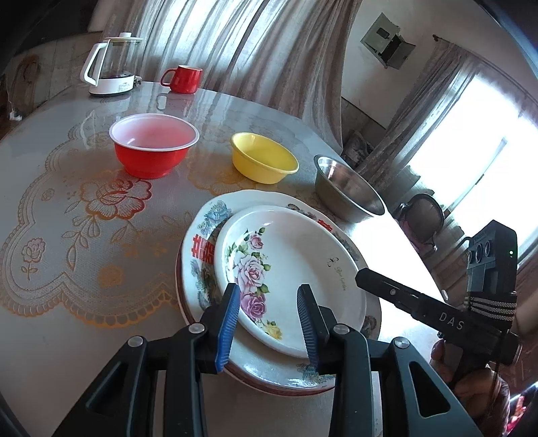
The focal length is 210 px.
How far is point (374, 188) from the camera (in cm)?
214.6
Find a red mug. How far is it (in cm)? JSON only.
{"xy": [187, 78], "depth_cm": 43.2}
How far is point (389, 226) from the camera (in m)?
0.455
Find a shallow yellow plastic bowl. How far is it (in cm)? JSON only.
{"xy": [279, 160], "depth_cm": 33.6}
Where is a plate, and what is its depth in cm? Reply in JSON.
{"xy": [269, 249], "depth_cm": 19.7}
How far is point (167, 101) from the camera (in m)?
0.391
